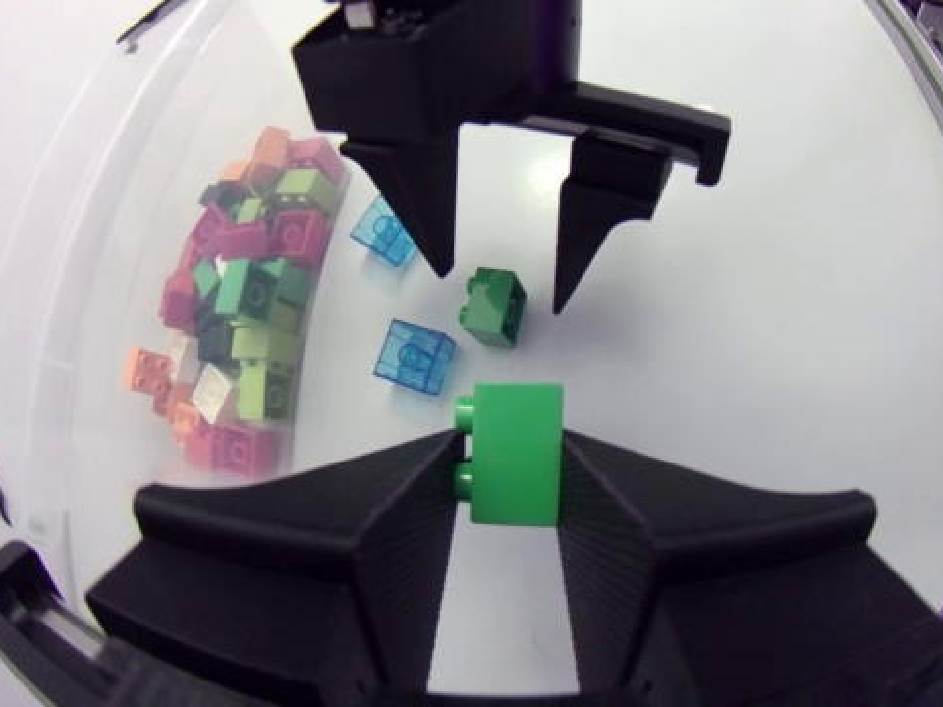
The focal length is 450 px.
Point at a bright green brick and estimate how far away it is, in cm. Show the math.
Location: (513, 456)
Edges: (508, 381), (508, 525)
Apparent size = 525 - 381 = 144 px
Actual size ≈ 3.3 cm
Depth = focal length · actual size / apparent size = 450 · 3.3 / 144 = 10.3 cm
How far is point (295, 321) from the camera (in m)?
0.252
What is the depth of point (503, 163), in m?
0.268
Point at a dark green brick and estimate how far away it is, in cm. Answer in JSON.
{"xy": [496, 307], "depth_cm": 20.9}
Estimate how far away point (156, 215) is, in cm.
13.8
